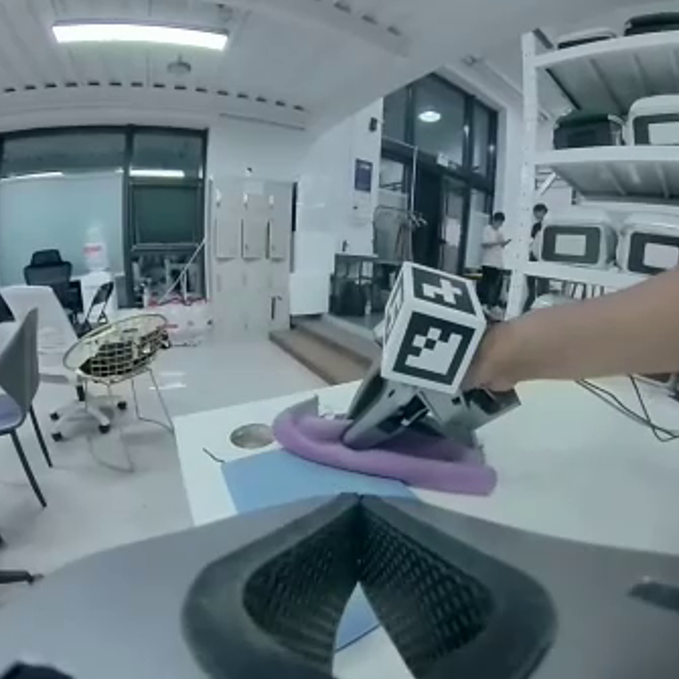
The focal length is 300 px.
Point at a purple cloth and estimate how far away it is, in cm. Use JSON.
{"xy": [430, 463], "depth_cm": 30.3}
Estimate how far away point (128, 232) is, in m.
2.972
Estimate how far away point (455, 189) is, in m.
5.637
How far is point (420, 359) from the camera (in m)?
0.230
